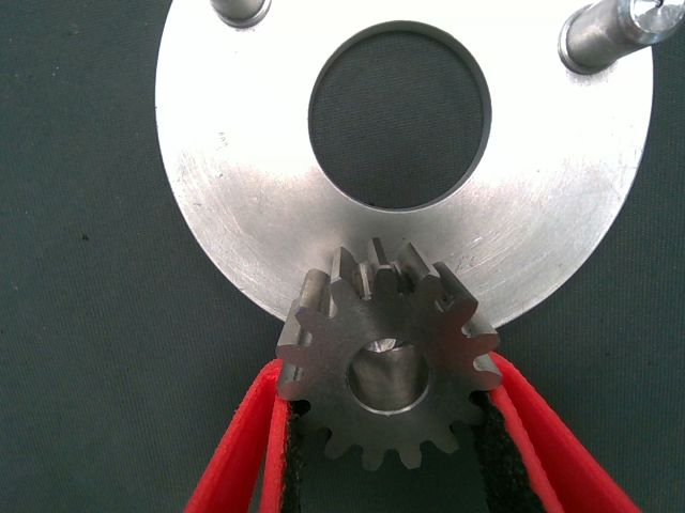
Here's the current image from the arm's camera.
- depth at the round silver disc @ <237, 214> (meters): 0.126
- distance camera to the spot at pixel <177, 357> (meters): 0.142
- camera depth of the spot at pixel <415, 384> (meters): 0.078
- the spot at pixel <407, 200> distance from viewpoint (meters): 0.128
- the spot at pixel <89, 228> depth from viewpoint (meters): 0.133
